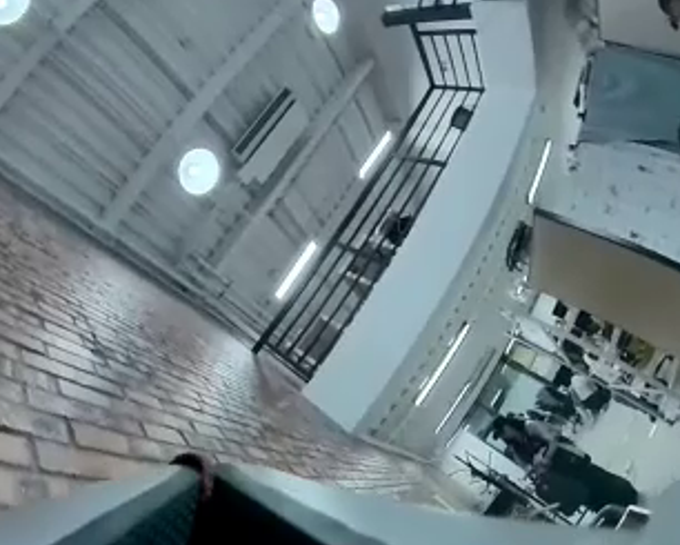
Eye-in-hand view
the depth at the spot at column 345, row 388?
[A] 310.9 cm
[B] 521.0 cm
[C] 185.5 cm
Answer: A
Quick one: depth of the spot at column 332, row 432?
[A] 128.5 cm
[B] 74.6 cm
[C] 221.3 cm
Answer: C
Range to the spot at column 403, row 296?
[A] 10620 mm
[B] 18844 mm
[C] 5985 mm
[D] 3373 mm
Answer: D
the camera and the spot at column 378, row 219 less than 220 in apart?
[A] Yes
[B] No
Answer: A
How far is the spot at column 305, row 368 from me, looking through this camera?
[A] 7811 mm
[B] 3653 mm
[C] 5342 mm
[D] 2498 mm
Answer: B
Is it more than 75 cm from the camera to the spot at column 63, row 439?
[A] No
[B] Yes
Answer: A
